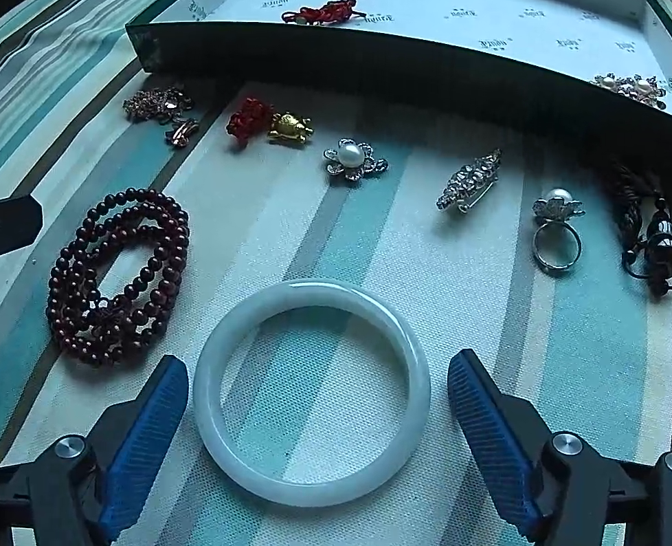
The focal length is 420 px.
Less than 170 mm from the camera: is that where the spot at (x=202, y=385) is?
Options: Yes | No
Yes
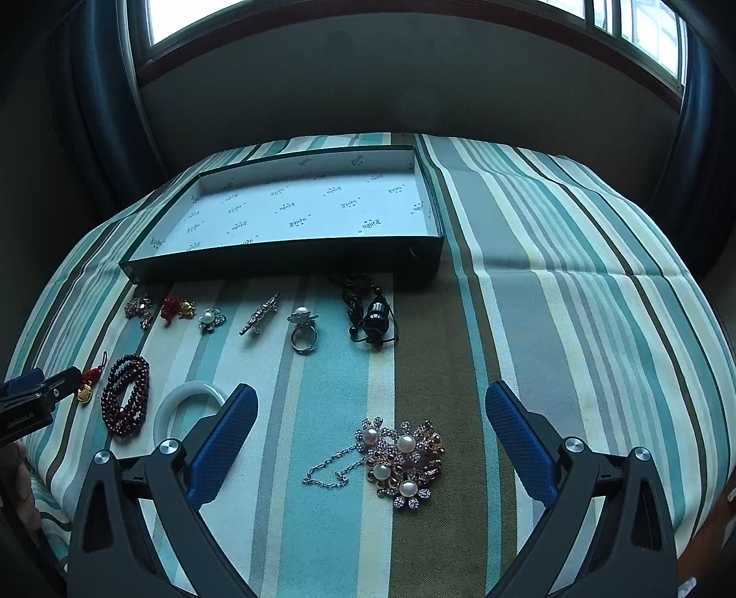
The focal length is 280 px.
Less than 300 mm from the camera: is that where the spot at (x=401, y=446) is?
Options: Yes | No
Yes
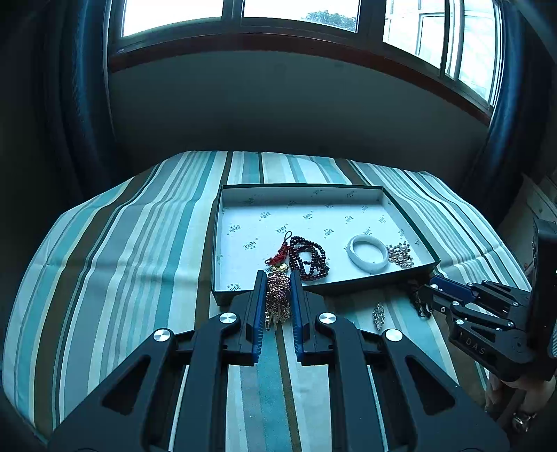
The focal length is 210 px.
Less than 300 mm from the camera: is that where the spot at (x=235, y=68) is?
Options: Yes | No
No
